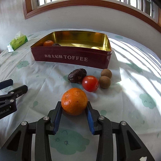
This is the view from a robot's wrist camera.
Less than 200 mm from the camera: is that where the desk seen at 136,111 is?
Yes.
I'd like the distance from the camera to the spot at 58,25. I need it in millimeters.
590 mm.
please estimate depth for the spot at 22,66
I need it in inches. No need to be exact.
8 in.
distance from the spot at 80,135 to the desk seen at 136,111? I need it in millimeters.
118 mm.
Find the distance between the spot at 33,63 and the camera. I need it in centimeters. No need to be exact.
21 cm.
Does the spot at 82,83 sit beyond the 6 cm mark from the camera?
Yes.
